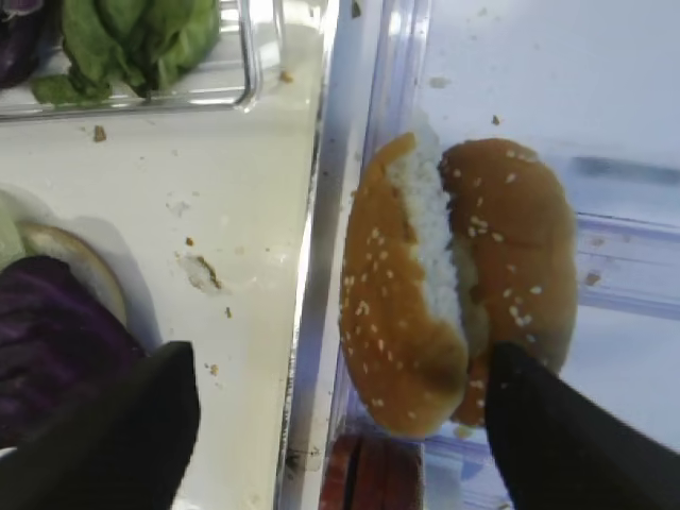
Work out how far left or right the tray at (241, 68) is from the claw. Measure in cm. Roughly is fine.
left: 4 cm
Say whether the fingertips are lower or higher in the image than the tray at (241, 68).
lower
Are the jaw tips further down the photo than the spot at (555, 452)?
no
